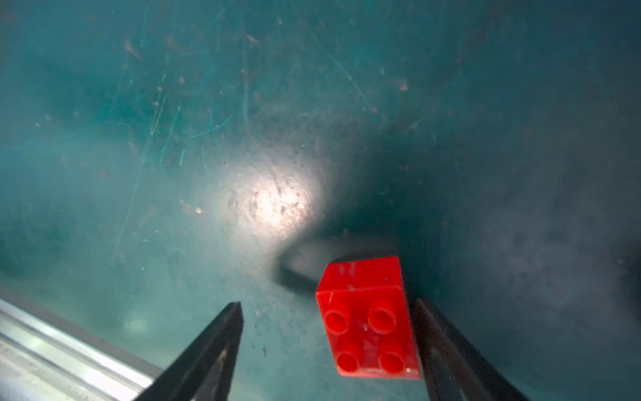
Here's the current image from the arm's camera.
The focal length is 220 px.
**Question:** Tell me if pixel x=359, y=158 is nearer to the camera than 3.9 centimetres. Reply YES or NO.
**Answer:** NO

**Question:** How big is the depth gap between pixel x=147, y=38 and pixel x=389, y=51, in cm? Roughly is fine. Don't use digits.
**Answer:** two centimetres

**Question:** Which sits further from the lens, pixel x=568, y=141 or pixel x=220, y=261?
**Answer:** pixel x=220, y=261

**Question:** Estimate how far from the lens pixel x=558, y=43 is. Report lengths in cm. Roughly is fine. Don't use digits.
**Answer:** six centimetres

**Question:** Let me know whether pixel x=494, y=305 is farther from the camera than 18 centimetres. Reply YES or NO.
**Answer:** NO

